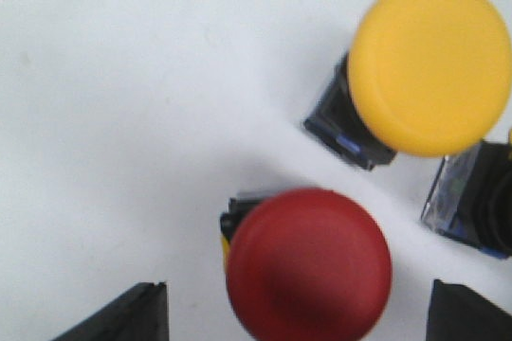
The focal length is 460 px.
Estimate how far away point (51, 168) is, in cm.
16.7
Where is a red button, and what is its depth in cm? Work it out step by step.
Position in the image: (310, 260)
Endpoints: (227, 273), (391, 273)
Size in pixels = 391 − 227 = 164 px
Physical size ≈ 3.8 cm
Depth = focal length × physical size / size in pixels = 460 × 3.8 / 164 = 10.7 cm
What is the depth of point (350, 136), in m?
0.146
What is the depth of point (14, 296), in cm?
16.9
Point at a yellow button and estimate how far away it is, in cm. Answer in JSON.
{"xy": [429, 73], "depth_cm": 10.4}
